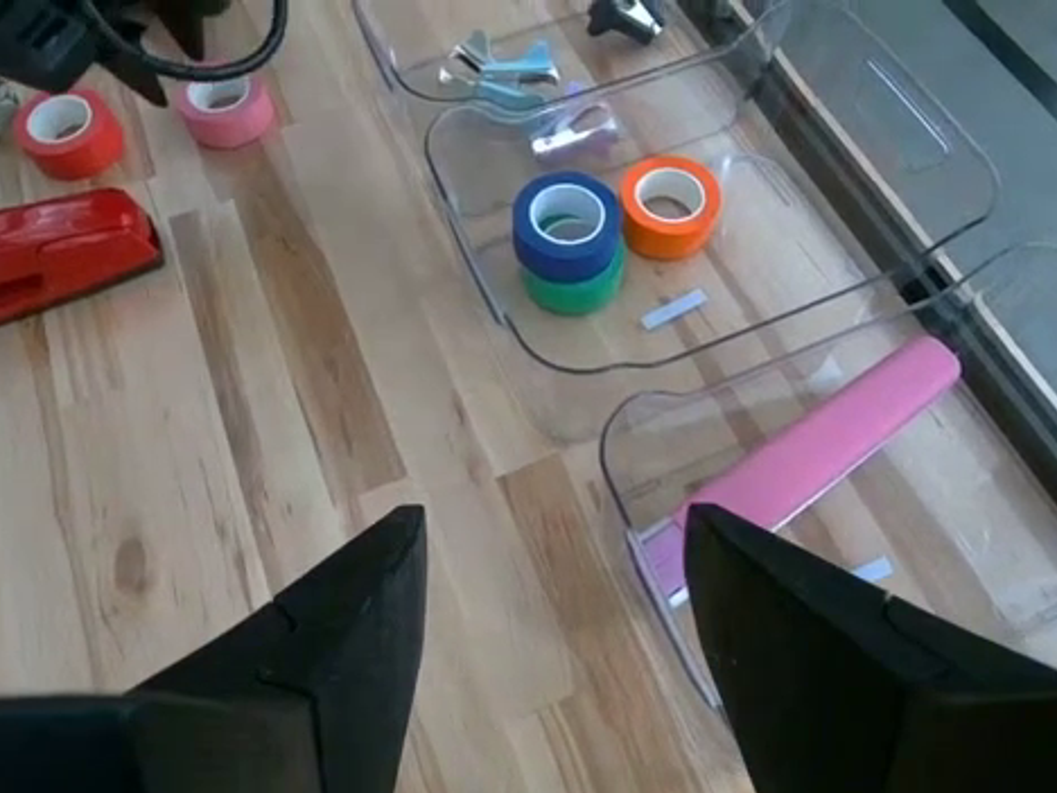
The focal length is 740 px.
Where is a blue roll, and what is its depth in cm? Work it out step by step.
Location: (565, 195)
Edge pixels: (566, 172), (566, 283)
Span in pixels = 283 - 172 = 111 px
Physical span ≈ 6.5 cm
Distance from the camera = focal length * physical span / span in pixels = 740 * 6.5 / 111 = 43.3 cm
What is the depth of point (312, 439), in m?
0.42
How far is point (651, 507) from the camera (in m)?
0.40
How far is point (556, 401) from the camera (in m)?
0.42
